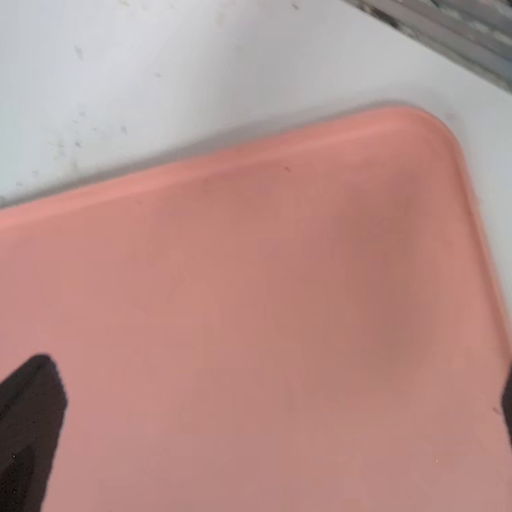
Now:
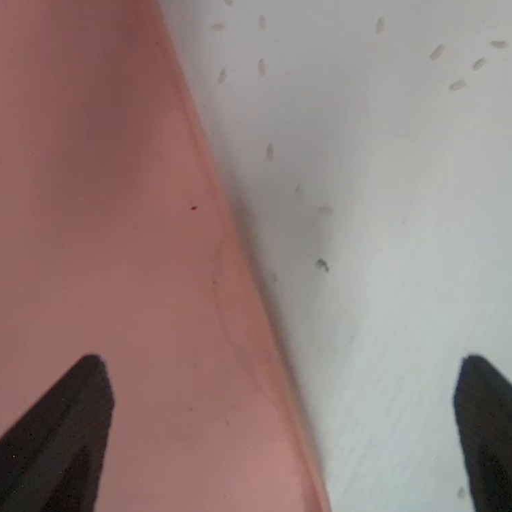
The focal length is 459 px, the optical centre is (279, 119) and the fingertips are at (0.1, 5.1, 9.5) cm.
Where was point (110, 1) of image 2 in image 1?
[436, 214]
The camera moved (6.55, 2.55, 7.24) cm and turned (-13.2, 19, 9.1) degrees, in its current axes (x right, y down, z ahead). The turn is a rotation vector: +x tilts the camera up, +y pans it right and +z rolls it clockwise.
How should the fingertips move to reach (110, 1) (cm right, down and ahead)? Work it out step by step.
Same point in image 1: (436, 214)
Lens distortion: small
Corrected for the turn = (436, 214) rotated by (13.2, -19, -9.1) degrees = (281, 92)
Shift in x = 281 - 110 = 171 px
Pixels from centre = 281 - 279 = 2 px
Depth = (focal length * move right - pixels from centre * move ahead) / shift = (459 * 6.55 - 2 * 7.24) / 171 = (3006.45 - 14.48) / 171 = 2991.97 / 171 = 17.5 cm
Right of the camera: about -6.5 cm
Down from the camera: about -4.2 cm
Offset = (right, down, depth) - fingertips = (-6.5, -4.2, 17.5) - (0.1, 5.1, 9.5) = (-6.6, -9.3, 8.0) cm
Between the fingers? no
